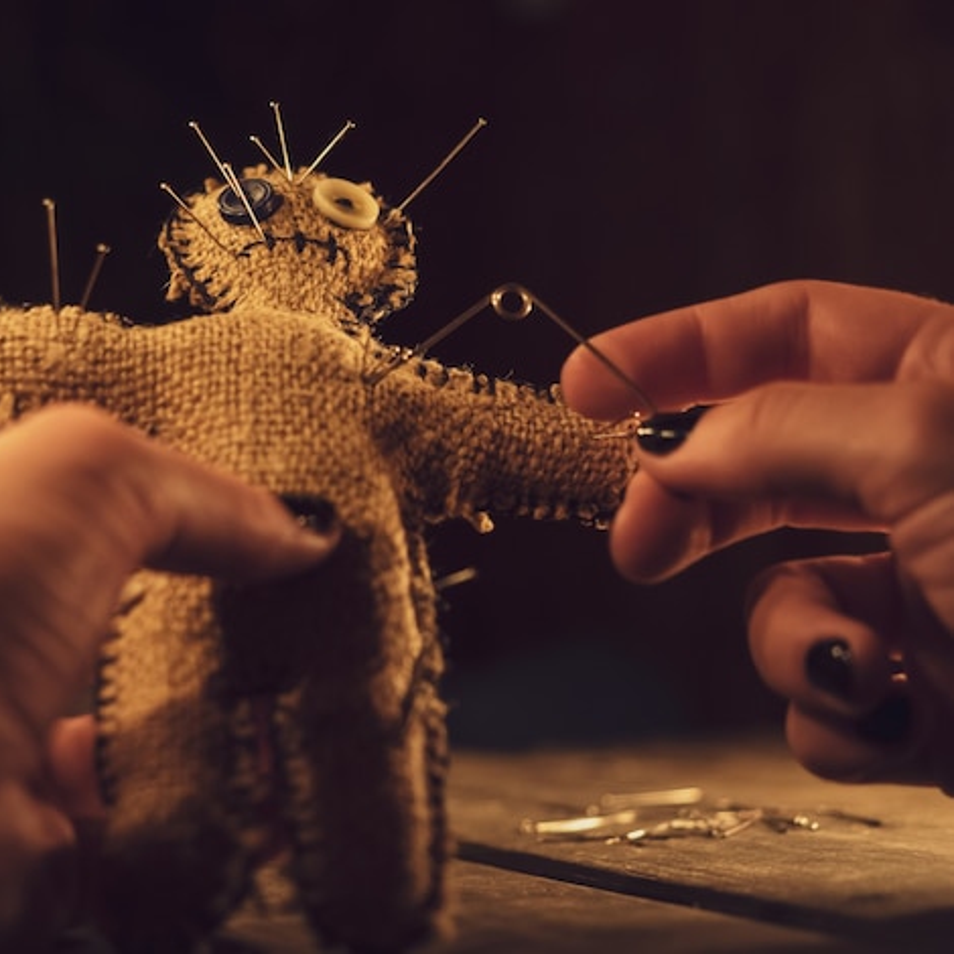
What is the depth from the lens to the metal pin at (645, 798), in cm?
49.4
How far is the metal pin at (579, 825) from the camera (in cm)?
45.5
